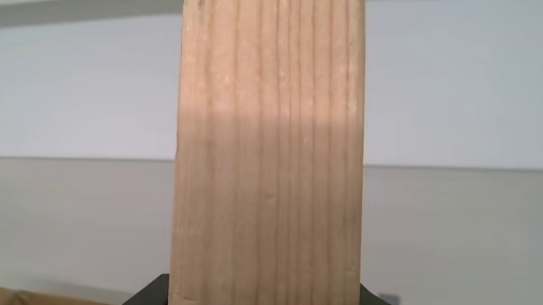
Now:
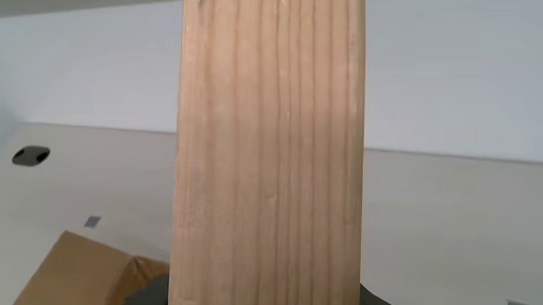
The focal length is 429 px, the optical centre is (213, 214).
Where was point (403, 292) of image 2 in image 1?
hidden
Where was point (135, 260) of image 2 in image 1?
[17, 295]
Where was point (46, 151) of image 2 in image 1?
out of view
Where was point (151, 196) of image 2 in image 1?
[40, 226]
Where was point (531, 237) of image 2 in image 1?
[393, 236]
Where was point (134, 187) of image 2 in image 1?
[22, 218]
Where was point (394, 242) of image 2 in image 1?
hidden
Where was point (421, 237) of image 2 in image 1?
hidden
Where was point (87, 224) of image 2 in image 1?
out of view
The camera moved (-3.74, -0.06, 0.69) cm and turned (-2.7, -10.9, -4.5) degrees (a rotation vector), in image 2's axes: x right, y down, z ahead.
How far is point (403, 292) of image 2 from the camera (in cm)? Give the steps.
Match in image 1: hidden, so can't triangulate
Depth ≈ 51.0 cm
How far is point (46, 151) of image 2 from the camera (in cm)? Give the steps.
Match in image 1: out of view, so can't triangulate
Depth ≈ 92.1 cm
